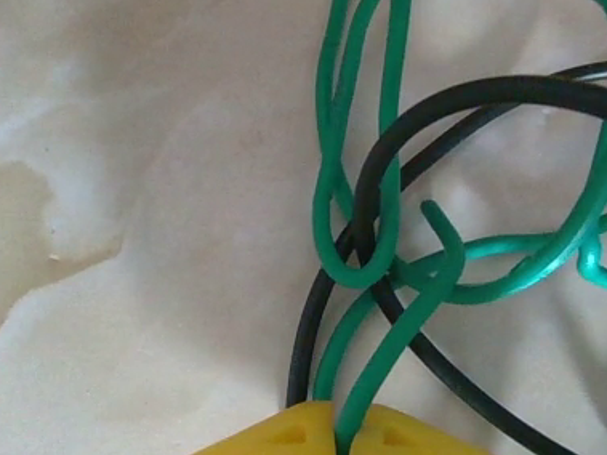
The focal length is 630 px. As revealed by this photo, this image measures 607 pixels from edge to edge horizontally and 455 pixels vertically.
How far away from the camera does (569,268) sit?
0.353ft

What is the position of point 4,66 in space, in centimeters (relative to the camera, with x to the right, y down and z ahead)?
(-5.3, -2.9, 11.4)

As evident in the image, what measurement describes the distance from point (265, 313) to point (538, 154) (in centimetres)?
5.7

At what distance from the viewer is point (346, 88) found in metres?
0.11

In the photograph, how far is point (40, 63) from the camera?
115 mm

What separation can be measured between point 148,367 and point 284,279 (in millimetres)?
26

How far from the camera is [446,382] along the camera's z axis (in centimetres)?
10.0

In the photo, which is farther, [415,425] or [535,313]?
[535,313]

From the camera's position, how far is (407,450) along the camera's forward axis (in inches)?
3.02

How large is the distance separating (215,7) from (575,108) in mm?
74

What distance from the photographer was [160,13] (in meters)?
0.12

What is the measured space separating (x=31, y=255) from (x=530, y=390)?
85mm

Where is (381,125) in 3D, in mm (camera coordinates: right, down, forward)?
(13, -17, 106)

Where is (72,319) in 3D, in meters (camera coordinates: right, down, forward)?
(-0.037, 0.015, 0.104)

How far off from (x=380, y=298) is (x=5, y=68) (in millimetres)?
78

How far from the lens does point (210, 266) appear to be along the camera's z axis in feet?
0.35

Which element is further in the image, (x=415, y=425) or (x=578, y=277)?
(x=578, y=277)

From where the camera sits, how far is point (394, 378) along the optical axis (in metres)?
0.10

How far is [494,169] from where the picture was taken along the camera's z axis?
0.11m

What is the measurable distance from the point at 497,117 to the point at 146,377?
7.6cm
